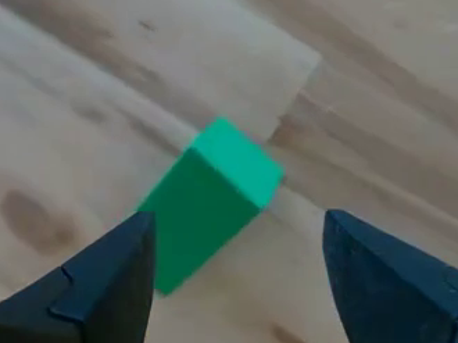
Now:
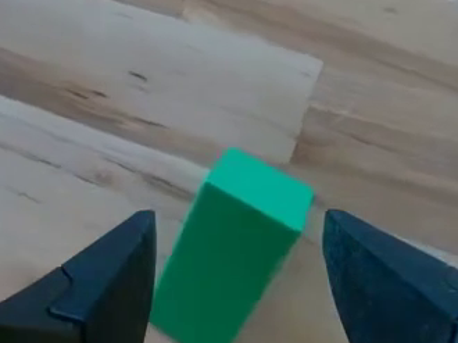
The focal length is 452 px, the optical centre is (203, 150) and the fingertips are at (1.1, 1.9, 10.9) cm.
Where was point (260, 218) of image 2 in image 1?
[232, 189]
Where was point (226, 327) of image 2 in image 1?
[180, 270]
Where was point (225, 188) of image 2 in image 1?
[207, 155]
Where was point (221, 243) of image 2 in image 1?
[192, 202]
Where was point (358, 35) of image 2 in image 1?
[360, 40]
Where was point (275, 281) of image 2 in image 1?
[229, 244]
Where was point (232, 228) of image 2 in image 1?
[205, 192]
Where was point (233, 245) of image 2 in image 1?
[203, 206]
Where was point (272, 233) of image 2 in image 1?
[239, 205]
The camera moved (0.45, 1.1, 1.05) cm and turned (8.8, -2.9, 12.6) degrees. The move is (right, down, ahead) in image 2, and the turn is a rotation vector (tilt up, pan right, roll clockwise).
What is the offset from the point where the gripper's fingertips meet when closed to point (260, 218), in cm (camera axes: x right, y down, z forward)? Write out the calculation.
Same point in image 1: (232, 189)
Lens distortion: small
With the camera's turn undone = (232, 189) rotated by (-8.8, 2.9, -12.6) degrees = (272, 250)
Parallax in y = 250 − 218 = 32 px
Pixels from centre = 250 − 150 = 100 px
Depth = (focal length × move down − pixels from centre × move ahead) / parallax = (452 × 1.1 − 100 × 1.05) / 32 = (497.2 − 105) / 32 = 392.2 / 32 = 12.3 cm
Right of the camera = (x − centre x) × depth / focal length = (260 − 203) × 12.3 / 452 = 1.6 cm
Down from the camera = (y − centre y) × depth / focal length = (218 − 150) × 12.3 / 452 = 1.9 cm
Offset = (right, down, depth) − fingertips = (1.6, 1.9, 12.3) − (1.1, 1.9, 10.9) = (0.5, 0.0, 1.4) cm
Is that point where the fingertips would close? maybe
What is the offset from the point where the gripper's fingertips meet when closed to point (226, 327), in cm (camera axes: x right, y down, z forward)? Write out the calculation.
Same point in image 1: (180, 270)
Lens distortion: small
With the camera's turn undone = (180, 270) rotated by (-8.8, 2.9, -12.6) degrees = (238, 347)
Parallax in y = 347 − 327 = 20 px
Pixels from centre = 347 − 150 = 197 px
Depth = (focal length × move down − pixels from centre × move ahead) / parallax = (452 × 1.1 − 197 × 1.05) / 20 = (497.2 − 206.85) / 20 = 290.35 / 20 = 14.5 cm
Right of the camera = (x − centre x) × depth / focal length = (226 − 203) × 14.5 / 452 = 0.7 cm
Down from the camera = (y − centre y) × depth / focal length = (327 − 150) × 14.5 / 452 = 5.7 cm
Offset = (right, down, depth) − fingertips = (0.7, 5.7, 14.5) − (1.1, 1.9, 10.9) = (-0.4, 3.8, 3.6) cm
Is that point where the fingertips would close? no
